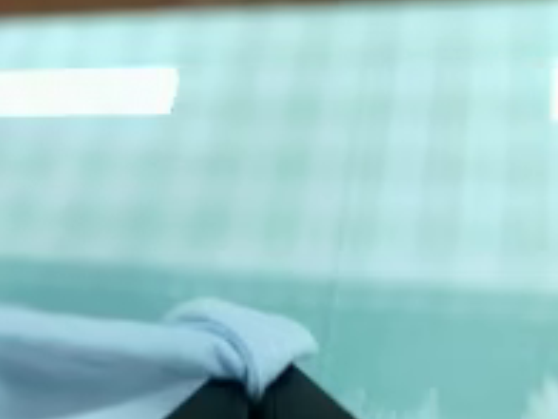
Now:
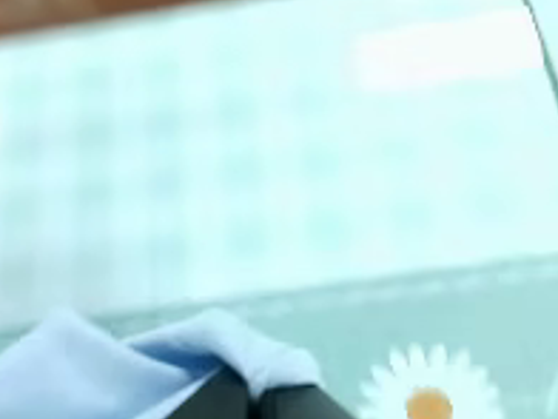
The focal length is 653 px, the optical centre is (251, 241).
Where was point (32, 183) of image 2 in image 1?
[234, 118]
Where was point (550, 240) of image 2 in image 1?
out of view
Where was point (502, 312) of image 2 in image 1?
out of view
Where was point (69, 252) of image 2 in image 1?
[257, 189]
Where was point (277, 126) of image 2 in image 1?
[491, 102]
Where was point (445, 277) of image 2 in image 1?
out of view
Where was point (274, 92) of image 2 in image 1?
[495, 66]
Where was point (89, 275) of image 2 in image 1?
[272, 214]
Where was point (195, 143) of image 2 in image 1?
[400, 106]
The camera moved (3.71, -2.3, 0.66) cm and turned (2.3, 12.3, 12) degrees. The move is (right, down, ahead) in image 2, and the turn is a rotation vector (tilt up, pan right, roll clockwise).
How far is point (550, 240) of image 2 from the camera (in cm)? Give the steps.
Match in image 1: out of view, so can't triangulate
Depth ~ 59.7 cm
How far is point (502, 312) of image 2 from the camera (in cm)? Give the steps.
Match in image 1: out of view, so can't triangulate
Depth ~ 57.6 cm
